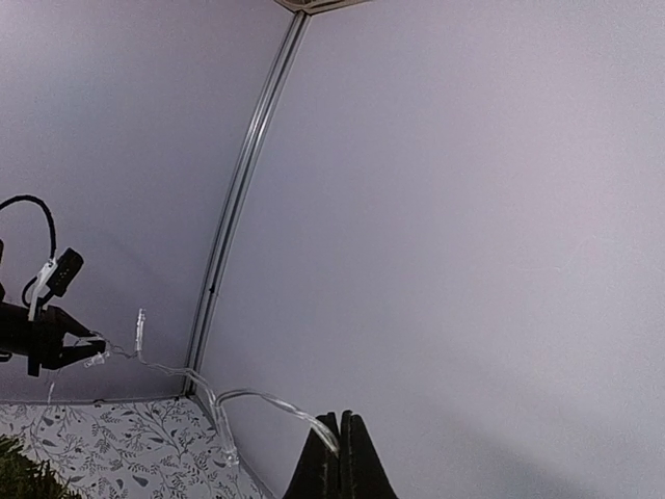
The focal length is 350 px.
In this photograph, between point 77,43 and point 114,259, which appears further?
point 114,259

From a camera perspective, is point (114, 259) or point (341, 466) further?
point (114, 259)

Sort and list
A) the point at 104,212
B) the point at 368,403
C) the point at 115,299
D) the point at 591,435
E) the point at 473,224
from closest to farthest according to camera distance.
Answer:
the point at 591,435 → the point at 473,224 → the point at 368,403 → the point at 104,212 → the point at 115,299

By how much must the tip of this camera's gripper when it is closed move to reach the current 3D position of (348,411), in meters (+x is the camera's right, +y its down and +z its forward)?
(0.020, 0.186, 0.384)

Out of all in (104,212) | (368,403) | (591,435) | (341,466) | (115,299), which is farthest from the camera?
(115,299)

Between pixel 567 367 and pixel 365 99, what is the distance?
47.1 centimetres

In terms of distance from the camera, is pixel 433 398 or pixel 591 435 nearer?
pixel 591 435

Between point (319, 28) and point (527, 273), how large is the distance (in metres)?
0.617

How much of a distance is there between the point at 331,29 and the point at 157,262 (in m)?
0.594

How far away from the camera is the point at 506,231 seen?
0.365 meters

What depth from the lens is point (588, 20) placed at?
0.964 feet

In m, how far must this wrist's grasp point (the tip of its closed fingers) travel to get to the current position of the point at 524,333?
0.320

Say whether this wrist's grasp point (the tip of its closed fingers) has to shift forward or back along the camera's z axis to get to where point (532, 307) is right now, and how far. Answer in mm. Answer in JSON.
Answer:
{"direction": "forward", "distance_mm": 241}

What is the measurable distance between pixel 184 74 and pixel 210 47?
7.7 centimetres

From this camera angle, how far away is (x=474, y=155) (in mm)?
400

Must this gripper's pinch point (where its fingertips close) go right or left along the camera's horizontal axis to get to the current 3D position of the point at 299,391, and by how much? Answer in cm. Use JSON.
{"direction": "left", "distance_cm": 5.8}

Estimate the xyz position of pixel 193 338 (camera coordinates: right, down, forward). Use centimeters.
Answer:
(-33.4, 21.7, 78.3)

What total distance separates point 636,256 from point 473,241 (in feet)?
0.623

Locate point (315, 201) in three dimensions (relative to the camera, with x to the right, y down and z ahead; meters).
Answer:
(-0.030, -0.076, 0.582)

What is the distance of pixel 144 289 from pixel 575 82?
816mm

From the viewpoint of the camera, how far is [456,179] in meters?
0.415

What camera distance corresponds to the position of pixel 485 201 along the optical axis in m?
0.387

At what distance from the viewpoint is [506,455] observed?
12.66 inches

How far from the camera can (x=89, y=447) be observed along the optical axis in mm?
473

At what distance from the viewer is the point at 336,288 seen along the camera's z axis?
528 millimetres

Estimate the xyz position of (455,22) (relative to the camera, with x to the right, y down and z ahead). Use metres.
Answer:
(0.179, -0.330, 0.427)

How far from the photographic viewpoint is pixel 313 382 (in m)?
0.536
